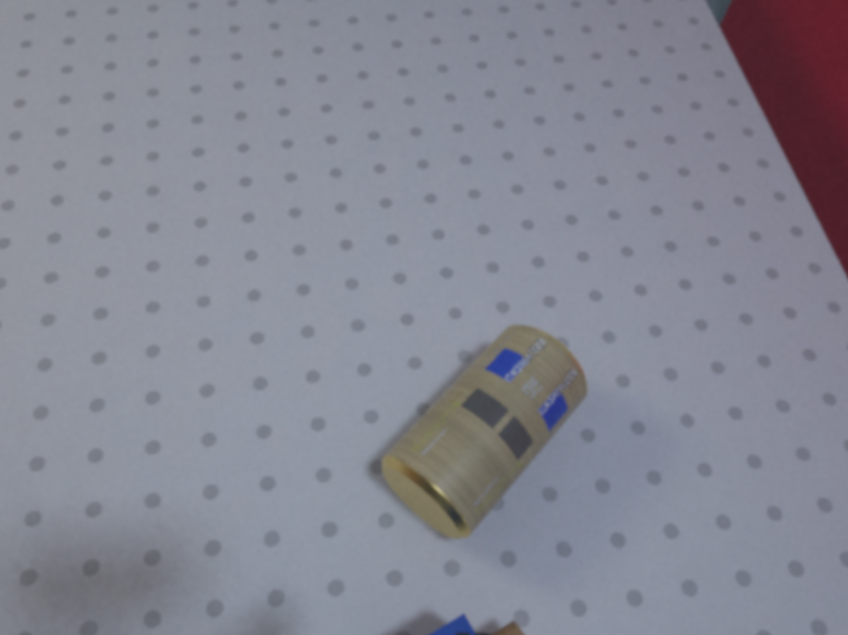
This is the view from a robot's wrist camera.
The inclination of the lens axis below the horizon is 59°.
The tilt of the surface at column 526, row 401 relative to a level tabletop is 20°.
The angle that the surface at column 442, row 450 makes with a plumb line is 81°.
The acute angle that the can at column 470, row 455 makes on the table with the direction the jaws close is 51°.
